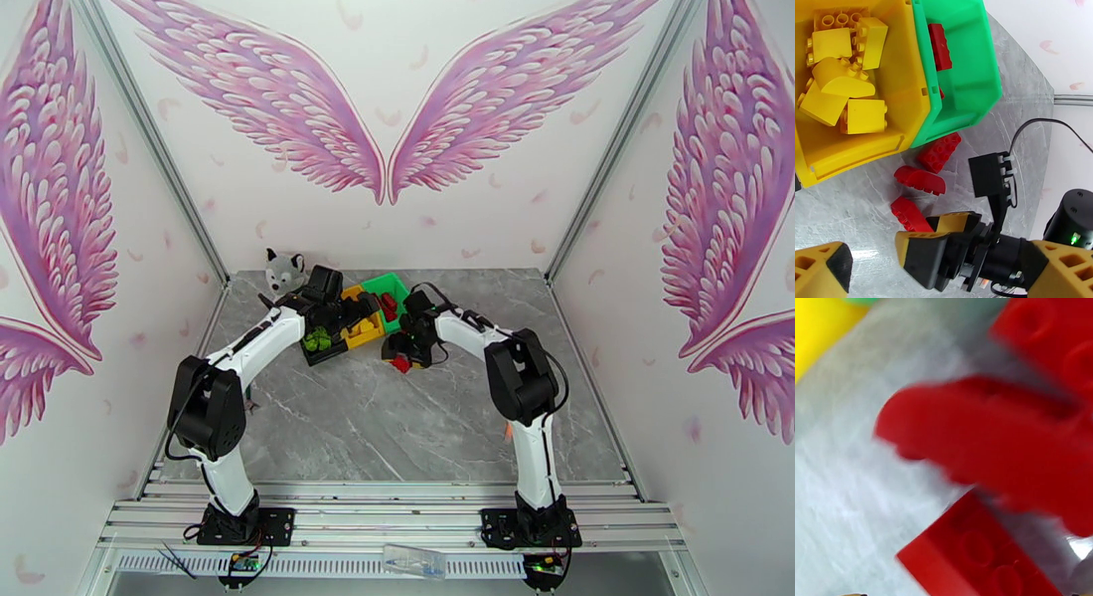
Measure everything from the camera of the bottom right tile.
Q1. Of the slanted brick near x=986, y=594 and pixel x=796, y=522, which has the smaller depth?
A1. The slanted brick near x=986, y=594

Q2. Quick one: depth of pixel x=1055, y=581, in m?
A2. Approximately 0.092 meters

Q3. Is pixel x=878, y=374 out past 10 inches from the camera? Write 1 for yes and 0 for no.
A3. 0

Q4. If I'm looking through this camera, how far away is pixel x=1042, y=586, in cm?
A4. Approximately 8.6 centimeters

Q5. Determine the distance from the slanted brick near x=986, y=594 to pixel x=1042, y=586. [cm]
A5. Approximately 2.6 centimeters

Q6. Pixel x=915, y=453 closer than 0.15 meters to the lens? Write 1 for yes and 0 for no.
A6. 1

